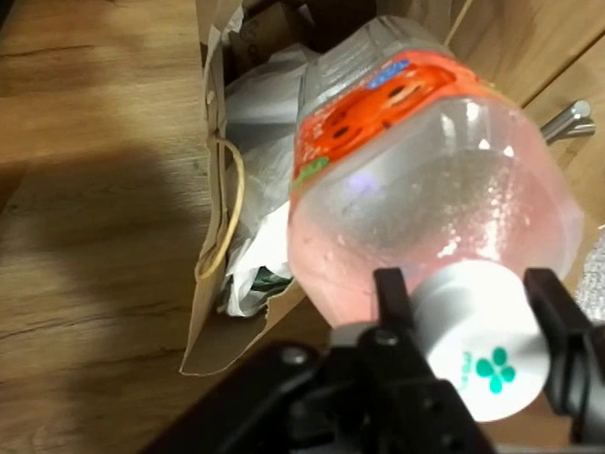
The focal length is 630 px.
Query: How much more distant from the viewpoint is the bottle at <437, 177> than the spot at pixel <488, 294>? Roughly is fine.
Result: The range offset of the bottle at <437, 177> beyond the spot at pixel <488, 294> is 36 mm.
Query: Is it the paper bag at <223, 340> or the spot at pixel <4, 56> that's farther from the camera?
Result: Of the paper bag at <223, 340> and the spot at pixel <4, 56>, the one with the larger depth is the spot at pixel <4, 56>.
Query: Can you measure the bottle at <437, 177> to the paper bag at <223, 340>? Roughly is fine.
Result: The distance separating the bottle at <437, 177> and the paper bag at <223, 340> is roughly 343 mm.
Query: what depth is the floor at <40, 313> at
Roughly is fine.
Result: The distance from the camera to the floor at <40, 313> is 900 mm.
Query: The floor at <40, 313> to the spot at pixel <283, 18>, how far? Roughly is fine.
Result: Going straight from the floor at <40, 313> to the spot at pixel <283, 18> covers 522 mm.
Query: how far is it the spot at pixel <448, 418> to the spot at pixel <4, 56>
Roughly is fine.
Result: The actual distance between the spot at pixel <448, 418> and the spot at pixel <4, 56> is close to 1018 mm.
Query: how much behind the spot at pixel <283, 18> is the spot at pixel <78, 51>
Roughly is fine.
Result: Seen from the camera, the spot at pixel <78, 51> lies further off than the spot at pixel <283, 18> by about 263 mm.
